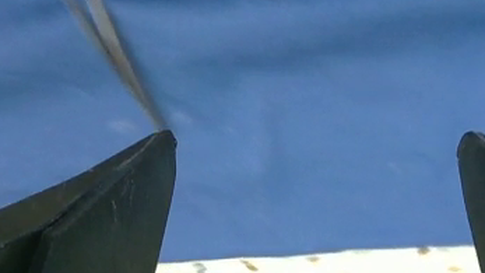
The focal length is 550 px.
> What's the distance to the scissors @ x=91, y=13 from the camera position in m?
0.305 m
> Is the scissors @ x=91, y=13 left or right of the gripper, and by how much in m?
0.127 m to the left
